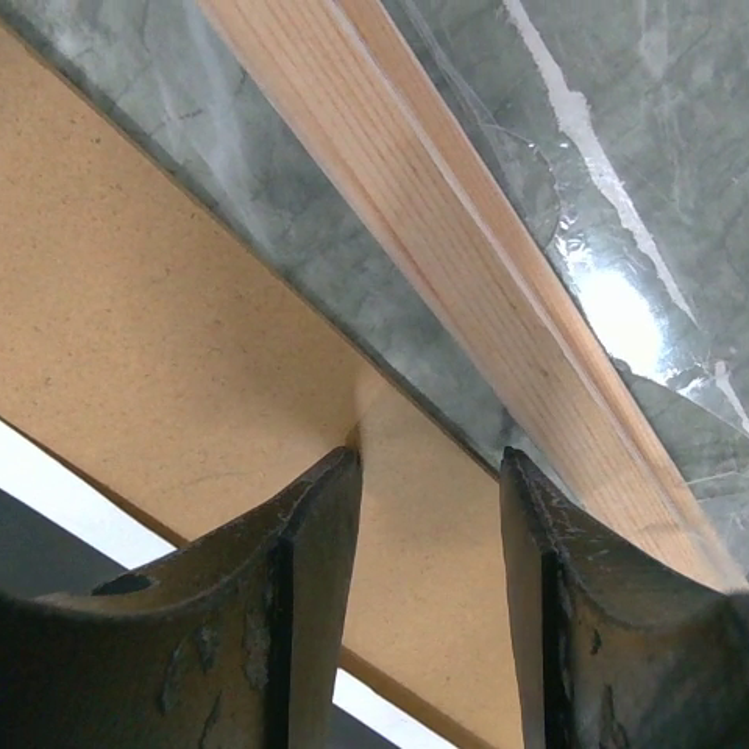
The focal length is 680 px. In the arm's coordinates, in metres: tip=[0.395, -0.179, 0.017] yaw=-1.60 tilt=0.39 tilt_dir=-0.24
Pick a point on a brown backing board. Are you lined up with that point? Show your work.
Brown backing board: pixel (3, 242)
Spot straight below the gripper: (426, 443)
Gap right in the image ≈ -0.077 m
Gap up in the image ≈ 0.051 m
Image right, in the arm's axes = (cos(yaw), sin(yaw)) = (cos(-1.60), sin(-1.60)) = (-0.029, -1.000)
Image up, in the arm's axes = (-sin(yaw), cos(yaw)) = (1.000, -0.029)
Move = gap right * image right + gap up * image up = -0.077 * (-0.029, -1.000) + 0.051 * (1.000, -0.029) = (0.053, 0.076) m
Target = tip + move = (0.395, -0.179) + (0.053, 0.076) = (0.448, -0.103) m
Length of the move = sqrt(0.053^2 + 0.076^2) = 0.093 m
Lined up (within 0.02 m)? 0.093 >= 0.02, so no
